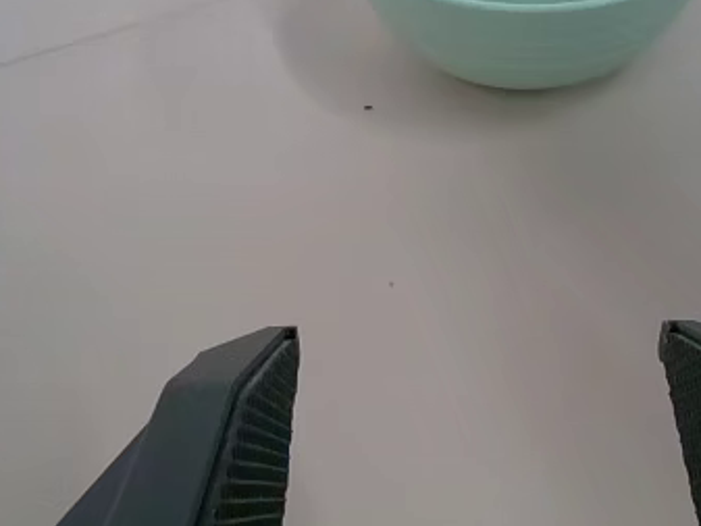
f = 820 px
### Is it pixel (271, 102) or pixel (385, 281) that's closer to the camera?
It's pixel (385, 281).

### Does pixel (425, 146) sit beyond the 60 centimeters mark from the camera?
No

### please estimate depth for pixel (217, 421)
I'd estimate 7.3 centimeters.

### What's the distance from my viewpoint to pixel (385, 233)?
The camera is 26.3 centimeters from pixel (385, 233).

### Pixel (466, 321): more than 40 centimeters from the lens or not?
No

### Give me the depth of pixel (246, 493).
7.5 centimeters or so.

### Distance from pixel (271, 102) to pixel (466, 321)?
It's about 12.4 centimeters.

